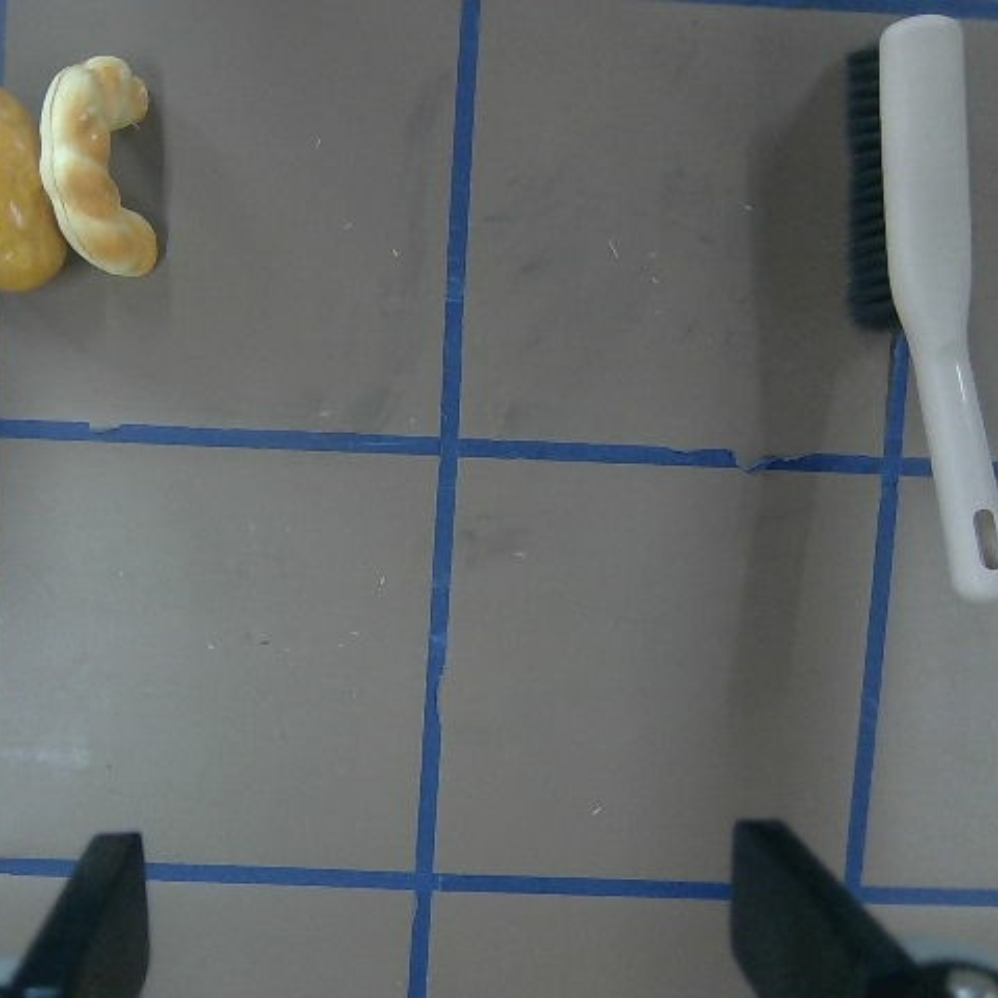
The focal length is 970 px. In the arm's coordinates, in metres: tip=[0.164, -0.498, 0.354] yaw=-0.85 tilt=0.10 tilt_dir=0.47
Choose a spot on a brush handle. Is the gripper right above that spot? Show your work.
Brush handle: pixel (953, 425)
Spot straight below the gripper: (373, 602)
Error right in the picture ≈ 0.268 m
Error up in the picture ≈ 0.084 m
Picture right, in the arm's axes = (cos(yaw), sin(yaw)) = (cos(-0.85), sin(-0.85)) = (0.660, -0.751)
Picture up, in the arm's axes = (-sin(yaw), cos(yaw)) = (0.751, 0.660)
Move = error right × picture right + error up × picture up = 0.268 × (0.660, -0.751) + 0.084 × (0.751, 0.660) = (0.240, -0.146) m
Target = tip + move = (0.164, -0.498) + (0.240, -0.146) = (0.404, -0.644) m
Distance to move = √(0.240² + (-0.146)²) = 0.281 m
Lined up (within 0.02 m)? 0.281 ≥ 0.02, so no
